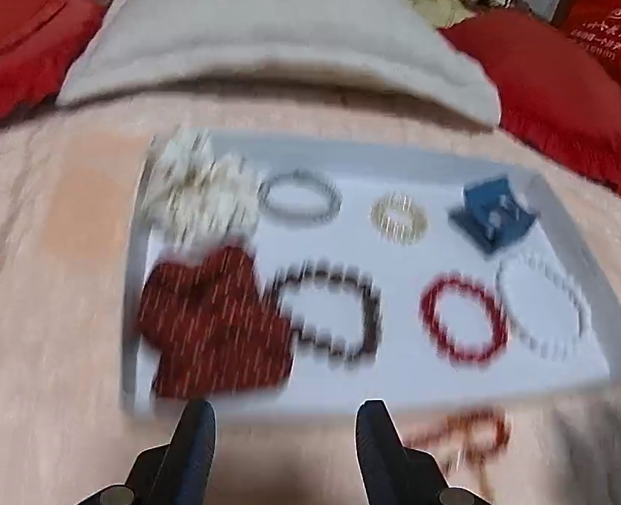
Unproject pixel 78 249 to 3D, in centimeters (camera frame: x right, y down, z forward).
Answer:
(-14.6, -0.5, 26.5)

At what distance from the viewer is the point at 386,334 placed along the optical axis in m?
0.27

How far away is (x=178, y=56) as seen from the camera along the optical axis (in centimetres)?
37.0

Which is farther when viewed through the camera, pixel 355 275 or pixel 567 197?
pixel 567 197

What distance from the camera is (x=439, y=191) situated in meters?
0.38

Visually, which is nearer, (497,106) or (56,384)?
(56,384)

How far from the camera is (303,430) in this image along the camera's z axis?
8.62 inches

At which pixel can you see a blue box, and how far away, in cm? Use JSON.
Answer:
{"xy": [494, 220], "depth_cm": 33.2}

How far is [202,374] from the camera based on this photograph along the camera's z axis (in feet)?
0.66

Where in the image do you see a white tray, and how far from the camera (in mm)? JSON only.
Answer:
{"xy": [401, 373], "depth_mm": 251}

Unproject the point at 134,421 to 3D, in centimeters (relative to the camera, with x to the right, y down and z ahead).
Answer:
(-8.7, 8.2, 20.4)

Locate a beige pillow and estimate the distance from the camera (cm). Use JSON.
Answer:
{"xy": [274, 34], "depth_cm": 37.8}

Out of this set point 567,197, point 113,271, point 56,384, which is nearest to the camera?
point 56,384

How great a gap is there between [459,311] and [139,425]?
0.21 m

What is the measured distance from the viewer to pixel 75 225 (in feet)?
0.91

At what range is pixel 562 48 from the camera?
0.53 meters

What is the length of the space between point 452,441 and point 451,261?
0.14 meters

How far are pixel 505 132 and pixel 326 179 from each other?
256 mm

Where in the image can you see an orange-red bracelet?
[468, 433]

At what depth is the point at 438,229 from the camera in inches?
13.39

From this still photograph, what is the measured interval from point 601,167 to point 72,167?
0.56 meters
